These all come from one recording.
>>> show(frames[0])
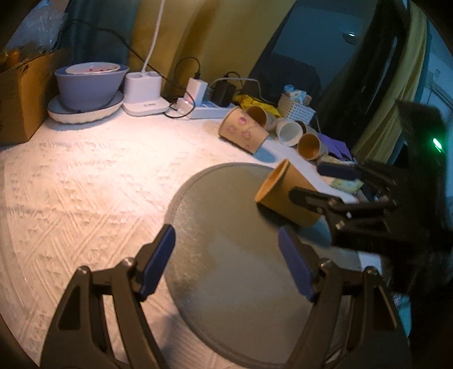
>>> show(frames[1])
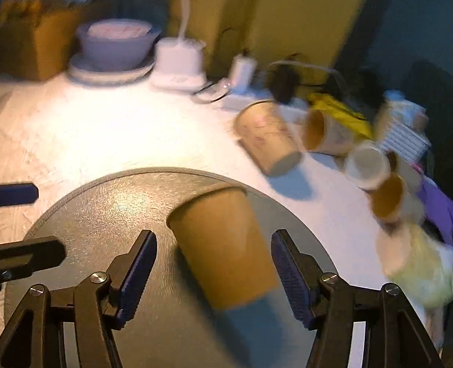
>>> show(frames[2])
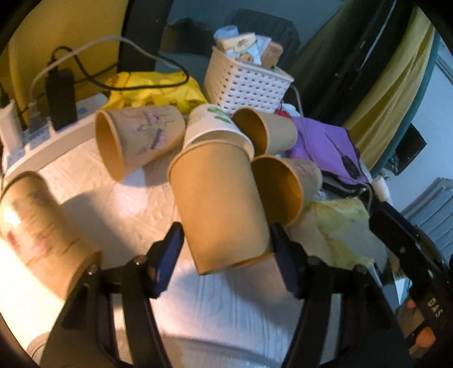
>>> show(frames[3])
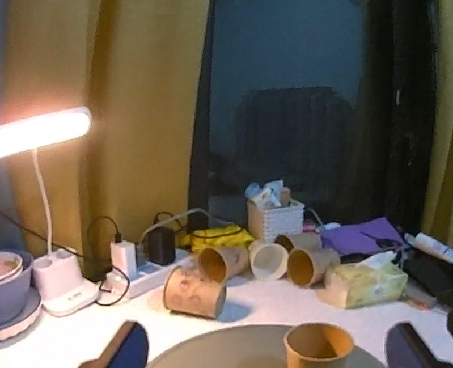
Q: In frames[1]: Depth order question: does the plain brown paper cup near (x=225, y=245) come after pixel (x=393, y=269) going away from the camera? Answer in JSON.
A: {"answer": false}
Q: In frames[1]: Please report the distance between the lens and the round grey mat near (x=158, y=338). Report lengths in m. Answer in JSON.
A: {"answer_m": 0.137}
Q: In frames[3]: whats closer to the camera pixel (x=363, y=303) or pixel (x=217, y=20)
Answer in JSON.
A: {"answer": "pixel (x=363, y=303)"}
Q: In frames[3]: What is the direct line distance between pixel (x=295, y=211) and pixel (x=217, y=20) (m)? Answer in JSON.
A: {"answer_m": 0.497}
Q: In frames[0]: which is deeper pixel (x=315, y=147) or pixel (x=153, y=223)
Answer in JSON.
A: {"answer": "pixel (x=315, y=147)"}
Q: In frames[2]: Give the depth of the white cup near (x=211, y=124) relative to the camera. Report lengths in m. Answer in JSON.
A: {"answer_m": 0.155}
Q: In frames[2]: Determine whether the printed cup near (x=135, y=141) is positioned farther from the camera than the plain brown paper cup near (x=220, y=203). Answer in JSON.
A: {"answer": true}
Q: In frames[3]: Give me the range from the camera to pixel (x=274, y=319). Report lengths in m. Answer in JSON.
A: {"answer_m": 0.500}
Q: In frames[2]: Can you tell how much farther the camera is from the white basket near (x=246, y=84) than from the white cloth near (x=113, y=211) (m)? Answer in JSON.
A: {"answer_m": 0.052}
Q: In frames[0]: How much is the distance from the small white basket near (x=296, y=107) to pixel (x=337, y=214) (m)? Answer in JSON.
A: {"answer_m": 0.456}
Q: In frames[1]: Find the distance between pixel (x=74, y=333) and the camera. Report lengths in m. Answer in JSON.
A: {"answer_m": 0.114}
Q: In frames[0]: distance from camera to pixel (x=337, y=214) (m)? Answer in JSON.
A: {"answer_m": 0.112}
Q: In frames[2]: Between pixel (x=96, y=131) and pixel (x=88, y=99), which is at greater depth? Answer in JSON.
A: {"answer": "pixel (x=88, y=99)"}
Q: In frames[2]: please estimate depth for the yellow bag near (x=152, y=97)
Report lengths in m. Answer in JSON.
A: {"answer_m": 0.169}
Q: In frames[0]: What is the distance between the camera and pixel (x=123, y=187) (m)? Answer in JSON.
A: {"answer_m": 0.173}
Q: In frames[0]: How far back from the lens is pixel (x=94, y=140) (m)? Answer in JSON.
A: {"answer_m": 0.203}
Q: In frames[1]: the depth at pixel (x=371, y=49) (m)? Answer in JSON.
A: {"answer_m": 0.362}
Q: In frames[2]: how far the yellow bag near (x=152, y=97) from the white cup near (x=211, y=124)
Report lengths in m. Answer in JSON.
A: {"answer_m": 0.086}
